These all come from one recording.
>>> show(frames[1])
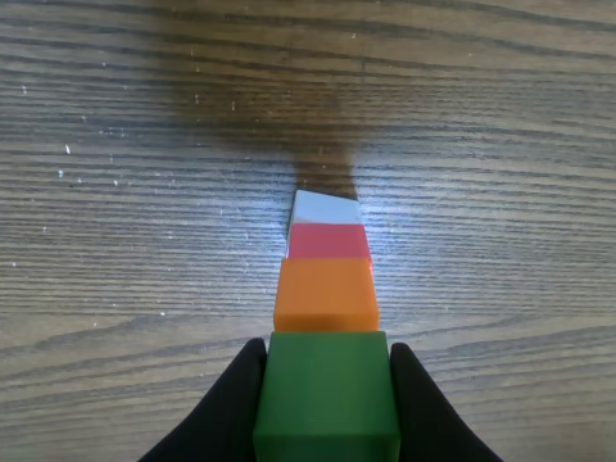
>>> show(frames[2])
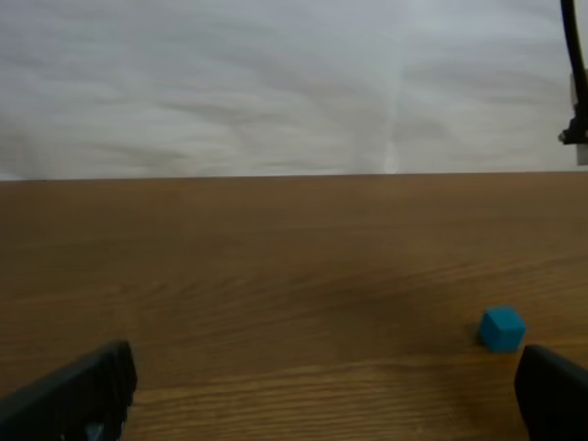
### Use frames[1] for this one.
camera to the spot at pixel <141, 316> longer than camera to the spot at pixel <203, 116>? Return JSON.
{"value": true}

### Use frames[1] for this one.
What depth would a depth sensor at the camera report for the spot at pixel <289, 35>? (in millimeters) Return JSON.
{"value_mm": 144}

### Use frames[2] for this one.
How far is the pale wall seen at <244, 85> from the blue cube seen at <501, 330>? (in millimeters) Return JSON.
{"value_mm": 454}

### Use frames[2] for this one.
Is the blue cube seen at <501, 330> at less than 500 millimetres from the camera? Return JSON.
{"value": true}

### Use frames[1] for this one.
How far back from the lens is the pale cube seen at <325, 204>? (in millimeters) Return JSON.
{"value_mm": 164}

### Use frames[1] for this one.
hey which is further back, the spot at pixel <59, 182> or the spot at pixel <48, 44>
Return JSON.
{"value": "spot at pixel <59, 182>"}

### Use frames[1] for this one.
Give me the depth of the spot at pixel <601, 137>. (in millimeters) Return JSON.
{"value_mm": 158}

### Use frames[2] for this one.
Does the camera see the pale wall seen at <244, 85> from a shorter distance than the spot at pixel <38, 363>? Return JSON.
{"value": false}

